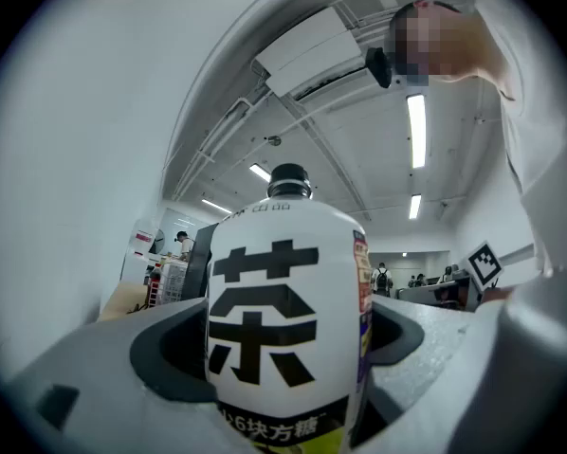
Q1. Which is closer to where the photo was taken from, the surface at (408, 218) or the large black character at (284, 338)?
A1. the large black character at (284, 338)

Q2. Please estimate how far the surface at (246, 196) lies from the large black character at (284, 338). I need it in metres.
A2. around 5.735 m

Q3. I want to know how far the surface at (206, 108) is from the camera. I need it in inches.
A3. around 70.6 in

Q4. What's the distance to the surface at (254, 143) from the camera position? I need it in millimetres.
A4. around 2925 mm

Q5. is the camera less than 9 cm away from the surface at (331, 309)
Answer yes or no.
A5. yes

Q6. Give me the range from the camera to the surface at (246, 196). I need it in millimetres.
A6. around 5472 mm

